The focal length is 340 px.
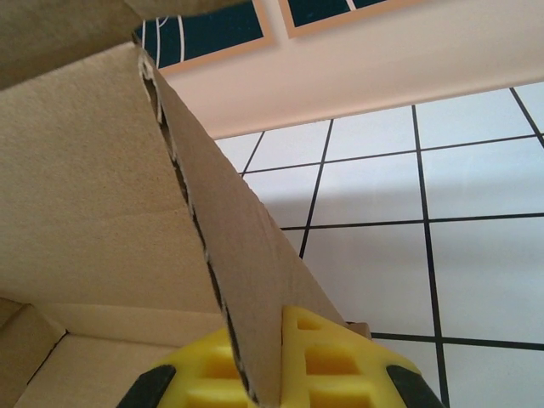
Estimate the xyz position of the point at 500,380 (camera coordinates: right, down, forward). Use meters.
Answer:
(0.120, 0.091, 0.175)

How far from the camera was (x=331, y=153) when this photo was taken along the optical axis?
0.39 meters

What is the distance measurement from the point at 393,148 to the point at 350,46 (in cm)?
15.4

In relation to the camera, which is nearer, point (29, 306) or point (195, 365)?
point (195, 365)

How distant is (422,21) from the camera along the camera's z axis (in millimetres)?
377

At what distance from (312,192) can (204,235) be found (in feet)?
0.95

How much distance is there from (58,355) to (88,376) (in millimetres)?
48

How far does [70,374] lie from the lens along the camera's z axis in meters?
0.25

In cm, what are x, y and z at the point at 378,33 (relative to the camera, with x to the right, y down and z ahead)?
(12.8, -20.7, 39.7)

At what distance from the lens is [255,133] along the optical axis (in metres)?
0.49

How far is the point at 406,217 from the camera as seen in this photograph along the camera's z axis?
0.28m

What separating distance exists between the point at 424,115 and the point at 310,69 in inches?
6.28

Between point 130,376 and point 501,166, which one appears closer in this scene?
point 130,376

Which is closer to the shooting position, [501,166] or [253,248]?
[253,248]

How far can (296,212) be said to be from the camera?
32.8 cm

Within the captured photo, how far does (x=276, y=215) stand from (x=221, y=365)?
0.27m

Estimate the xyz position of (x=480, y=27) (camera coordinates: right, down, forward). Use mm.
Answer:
(231, -199, 367)

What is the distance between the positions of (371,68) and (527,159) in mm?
217

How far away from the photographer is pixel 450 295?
0.711 feet

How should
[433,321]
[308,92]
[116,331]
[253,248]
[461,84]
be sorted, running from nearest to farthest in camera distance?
[253,248] < [433,321] < [116,331] < [461,84] < [308,92]

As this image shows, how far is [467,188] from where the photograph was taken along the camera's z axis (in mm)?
279

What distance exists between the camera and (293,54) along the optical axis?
43.9 cm

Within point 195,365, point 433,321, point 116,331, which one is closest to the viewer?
point 195,365
